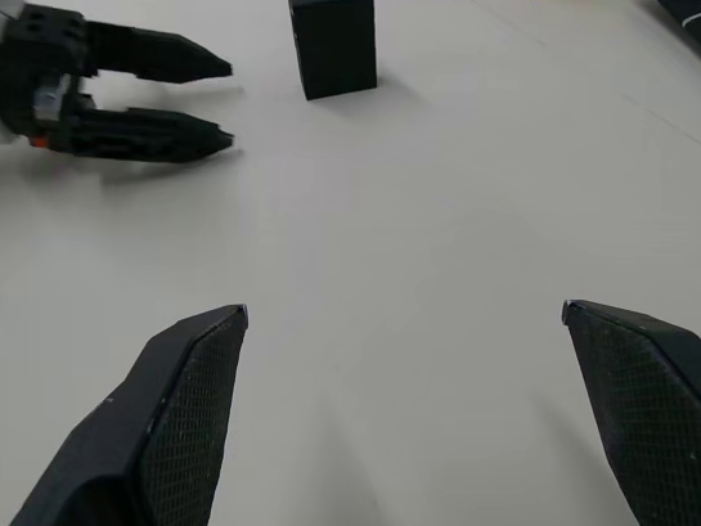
In this picture, how far from the camera is the point at [414, 502]? Measure in m. Digits only.
0.149
Need depth of the point at [408, 502] from the camera. Measure in m. Digits only.
0.149
Depth estimate for the point at [94, 175], please. Measure in m. Digits only.
0.267
What's the distance from my viewpoint to the point at [538, 71]? Measure in m. Digits only.
0.307
How far away from the viewer does the point at [628, 120] sit? Measure in m. Digits only.
0.269
Need depth of the point at [80, 122] from the camera. Measure in m. Digits only.
0.244
Could you estimate how far the point at [70, 50] is from the camera? Measure in m. Digits only.
0.235
